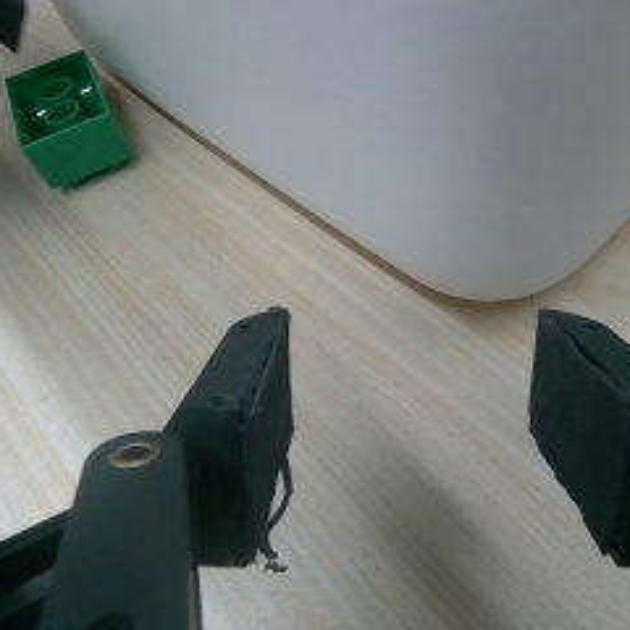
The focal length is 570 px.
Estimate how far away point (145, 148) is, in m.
0.22
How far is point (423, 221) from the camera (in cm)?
12.8
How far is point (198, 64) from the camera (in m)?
0.16
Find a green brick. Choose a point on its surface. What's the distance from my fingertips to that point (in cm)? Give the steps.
Where the fingertips would meet: pixel (409, 347), depth ≈ 11.2 cm
Green brick: pixel (72, 143), depth ≈ 19.5 cm
Forward = object depth - fingertip depth = 19.5 - 11.2 = 8.3 cm
Right of the fingertips ≈ -10.9 cm
Down from the fingertips ≈ -6.5 cm
Total distance = sqrt(forward^2 + right^2 + down^2) = sqrt(8.3^2 + (-10.9)^2 + (-6.5)^2) = 15.2 cm
